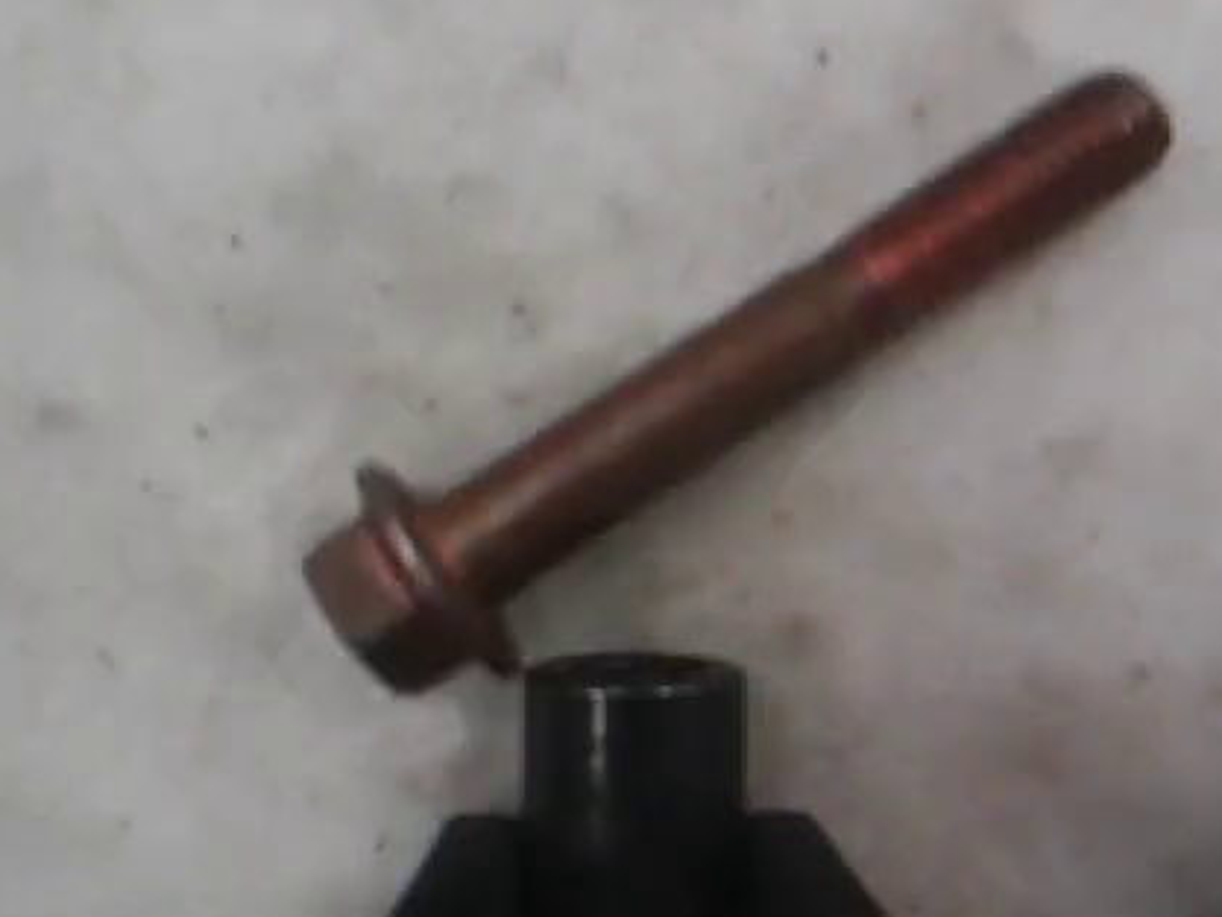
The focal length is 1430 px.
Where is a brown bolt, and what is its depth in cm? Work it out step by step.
Pixel: (411, 584)
Opposite edges: (334, 624), (1044, 242)
Apparent size = sqrt((1044 - 334)^2 + (624 - 242)^2) = 806 px
Physical size: about 6.2 cm
Depth = focal length * physical size / apparent size = 1430 * 6.2 / 806 = 11.0 cm
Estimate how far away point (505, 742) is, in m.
0.121
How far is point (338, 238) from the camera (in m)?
0.114
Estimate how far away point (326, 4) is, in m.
0.111
